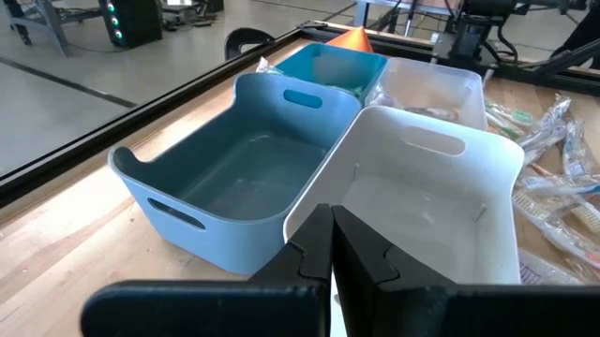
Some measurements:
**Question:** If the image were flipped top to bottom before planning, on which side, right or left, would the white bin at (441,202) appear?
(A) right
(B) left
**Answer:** A

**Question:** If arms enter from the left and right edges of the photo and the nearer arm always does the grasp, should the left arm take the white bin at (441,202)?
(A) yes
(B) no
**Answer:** B

